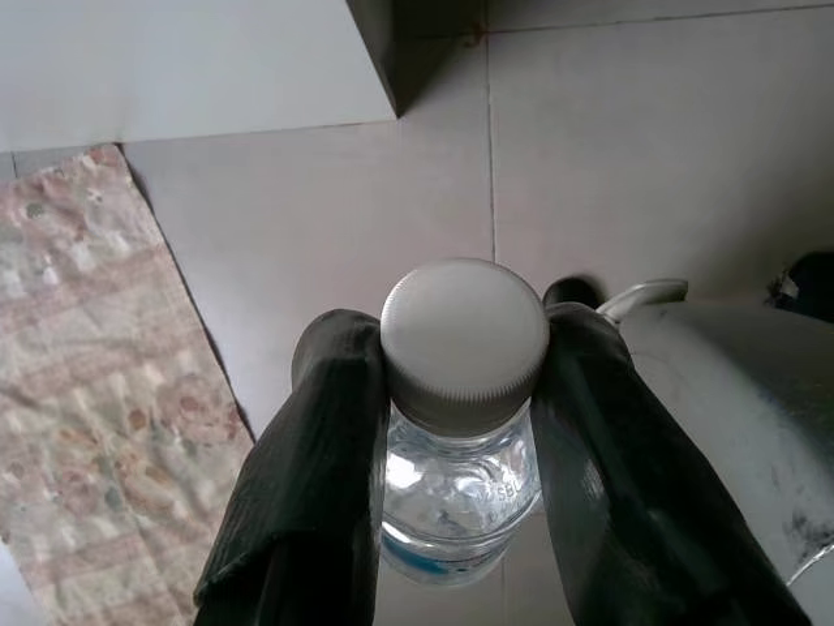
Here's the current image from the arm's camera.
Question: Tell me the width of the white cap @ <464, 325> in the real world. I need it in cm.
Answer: 2.5 cm

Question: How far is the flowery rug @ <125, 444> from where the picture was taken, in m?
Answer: 0.719 m

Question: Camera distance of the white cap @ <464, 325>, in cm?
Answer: 8.3 cm

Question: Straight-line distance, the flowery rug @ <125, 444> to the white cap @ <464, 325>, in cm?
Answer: 77.8 cm

